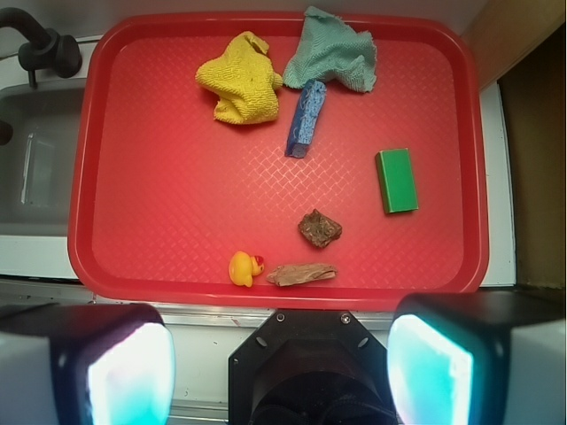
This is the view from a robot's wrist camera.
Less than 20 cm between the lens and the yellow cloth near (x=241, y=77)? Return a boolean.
False
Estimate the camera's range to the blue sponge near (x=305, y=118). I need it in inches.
About 10.7 in.
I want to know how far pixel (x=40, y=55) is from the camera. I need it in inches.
About 10.8 in.
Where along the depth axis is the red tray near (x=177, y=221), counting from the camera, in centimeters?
About 28.7 cm.
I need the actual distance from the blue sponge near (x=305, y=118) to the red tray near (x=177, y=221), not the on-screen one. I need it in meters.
About 0.158 m.
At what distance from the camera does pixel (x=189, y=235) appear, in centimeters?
About 28.6 cm.
